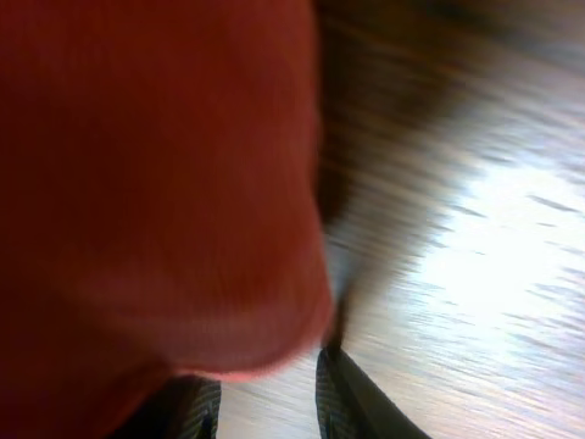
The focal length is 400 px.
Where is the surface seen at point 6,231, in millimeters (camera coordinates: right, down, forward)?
(-52, 2, 68)

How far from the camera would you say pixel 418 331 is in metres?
0.09

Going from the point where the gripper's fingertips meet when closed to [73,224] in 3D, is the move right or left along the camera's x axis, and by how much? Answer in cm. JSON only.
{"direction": "left", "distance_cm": 3.2}

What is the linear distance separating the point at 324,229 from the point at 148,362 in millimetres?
49

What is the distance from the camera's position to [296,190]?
65 mm

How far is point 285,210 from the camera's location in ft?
0.22

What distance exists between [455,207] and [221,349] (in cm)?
5.4

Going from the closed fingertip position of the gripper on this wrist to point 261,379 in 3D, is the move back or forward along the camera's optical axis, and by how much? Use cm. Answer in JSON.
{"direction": "forward", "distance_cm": 1.8}

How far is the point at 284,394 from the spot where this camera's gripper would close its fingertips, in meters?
0.03

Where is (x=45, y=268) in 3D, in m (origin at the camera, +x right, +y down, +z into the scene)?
(-0.047, 0.009, 0.072)

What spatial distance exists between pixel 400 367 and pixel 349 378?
0.03 meters

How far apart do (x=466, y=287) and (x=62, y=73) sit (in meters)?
0.08

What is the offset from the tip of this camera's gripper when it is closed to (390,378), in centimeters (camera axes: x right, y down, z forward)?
(3.1, 0.5, 0.6)

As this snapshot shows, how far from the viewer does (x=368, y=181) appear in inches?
2.50

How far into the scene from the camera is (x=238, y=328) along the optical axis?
81 millimetres

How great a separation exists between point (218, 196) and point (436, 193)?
0.114 feet

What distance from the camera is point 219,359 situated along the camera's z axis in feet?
0.28

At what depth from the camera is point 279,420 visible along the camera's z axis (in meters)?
0.13

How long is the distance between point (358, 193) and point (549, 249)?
0.03 meters

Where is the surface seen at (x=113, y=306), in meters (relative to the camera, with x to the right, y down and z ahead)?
(-0.035, 0.017, 0.076)

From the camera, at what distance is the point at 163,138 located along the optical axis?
0.06 m

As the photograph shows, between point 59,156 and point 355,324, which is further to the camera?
point 355,324

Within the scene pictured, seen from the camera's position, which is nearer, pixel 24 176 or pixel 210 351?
pixel 24 176

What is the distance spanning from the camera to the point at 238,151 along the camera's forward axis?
6.1cm
